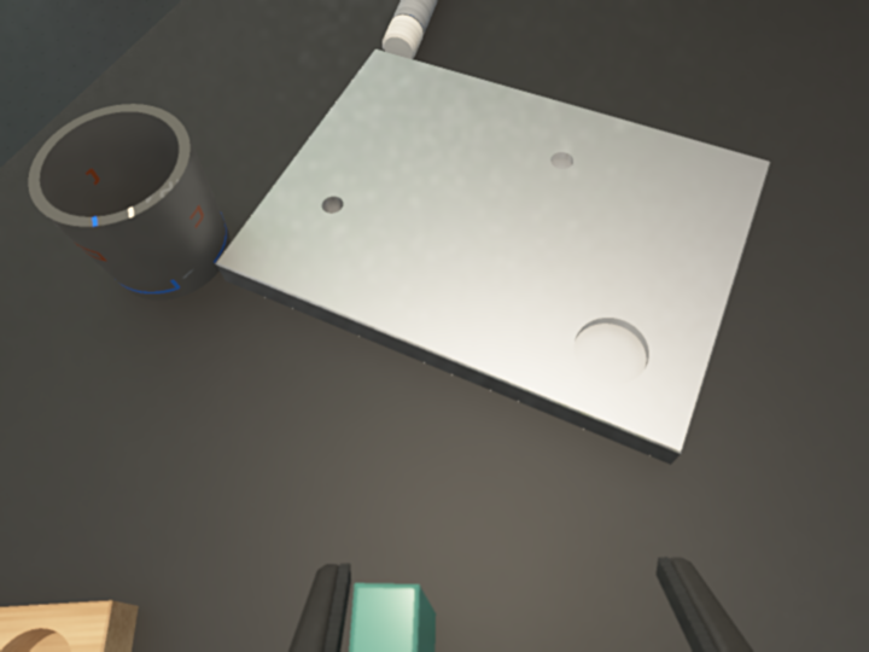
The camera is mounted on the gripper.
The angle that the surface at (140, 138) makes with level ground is 86 deg.
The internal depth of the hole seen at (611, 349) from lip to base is 4 mm.
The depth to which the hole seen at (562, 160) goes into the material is 3 mm.
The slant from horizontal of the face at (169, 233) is 86 deg.
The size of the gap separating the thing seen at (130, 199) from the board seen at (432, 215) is 4 mm.
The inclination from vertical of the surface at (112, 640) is 0 deg.
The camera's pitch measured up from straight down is 29 deg.
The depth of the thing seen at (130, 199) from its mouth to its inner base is 35 mm.
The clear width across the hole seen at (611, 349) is 21 mm.
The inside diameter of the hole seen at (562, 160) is 8 mm.
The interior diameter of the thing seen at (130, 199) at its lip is 40 mm.
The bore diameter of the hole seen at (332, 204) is 7 mm.
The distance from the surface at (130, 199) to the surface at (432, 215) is 103 mm.
